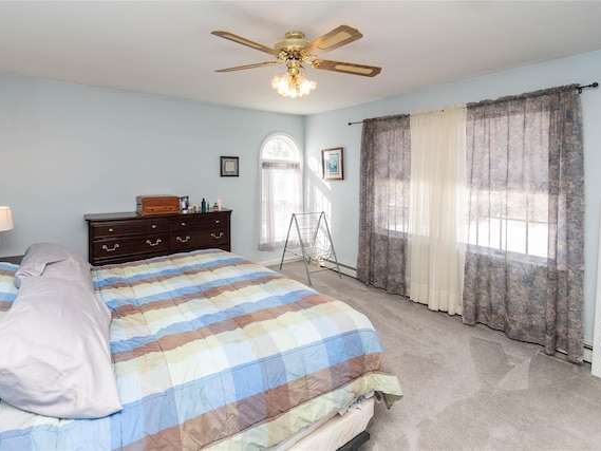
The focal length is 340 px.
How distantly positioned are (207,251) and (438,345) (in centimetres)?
227

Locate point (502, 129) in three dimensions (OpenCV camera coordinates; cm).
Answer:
(186, -89, 317)

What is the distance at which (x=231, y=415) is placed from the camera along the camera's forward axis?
135cm

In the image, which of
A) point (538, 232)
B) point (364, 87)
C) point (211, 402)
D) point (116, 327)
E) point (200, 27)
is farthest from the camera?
point (364, 87)

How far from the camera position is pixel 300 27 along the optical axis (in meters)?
2.29

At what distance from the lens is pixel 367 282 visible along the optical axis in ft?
15.3

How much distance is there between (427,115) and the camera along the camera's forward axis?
3.80 meters

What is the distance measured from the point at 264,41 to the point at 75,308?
213cm

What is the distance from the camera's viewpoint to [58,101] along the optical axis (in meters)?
3.74

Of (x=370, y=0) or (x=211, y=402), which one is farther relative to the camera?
(x=370, y=0)

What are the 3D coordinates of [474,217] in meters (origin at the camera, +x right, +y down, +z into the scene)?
(1.74, -0.08, 3.44)

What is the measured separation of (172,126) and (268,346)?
12.6 feet

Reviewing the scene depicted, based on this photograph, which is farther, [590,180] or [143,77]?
[143,77]

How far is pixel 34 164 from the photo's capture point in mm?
3687

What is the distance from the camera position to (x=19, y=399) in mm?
1101

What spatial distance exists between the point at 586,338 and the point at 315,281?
2.94 meters

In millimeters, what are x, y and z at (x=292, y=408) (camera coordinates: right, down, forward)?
(-37, 793, 1494)

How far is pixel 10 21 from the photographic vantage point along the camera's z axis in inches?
88.5

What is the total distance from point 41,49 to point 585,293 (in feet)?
15.6

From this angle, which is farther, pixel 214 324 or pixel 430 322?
pixel 430 322

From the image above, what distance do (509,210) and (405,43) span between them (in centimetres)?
177

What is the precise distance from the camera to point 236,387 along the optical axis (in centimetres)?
139

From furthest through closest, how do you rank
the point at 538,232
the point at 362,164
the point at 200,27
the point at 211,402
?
the point at 362,164, the point at 538,232, the point at 200,27, the point at 211,402
